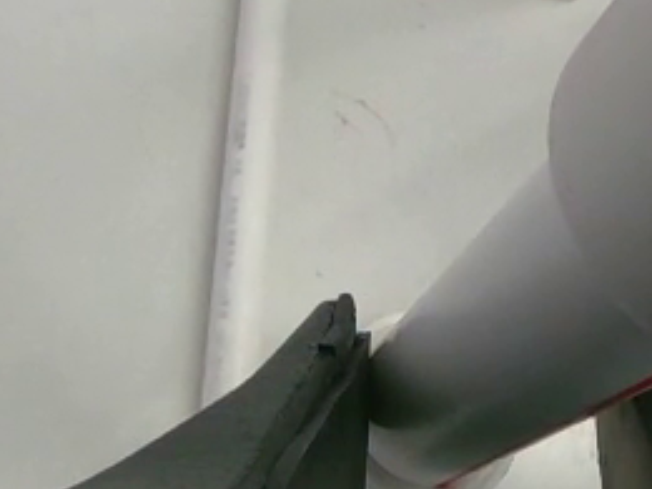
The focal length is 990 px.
farthest of pixel (151, 36) and pixel (520, 407):
Pixel (151, 36).
pixel (211, 159) distance to camera:
52.7 centimeters.
direct distance pixel (28, 309)–pixel (615, 319):
42.8 centimeters.
pixel (28, 309) rearward offset from pixel (615, 319):
39.7 centimeters.
pixel (196, 262) depth beyond pixel (221, 442):
41.1 centimeters.
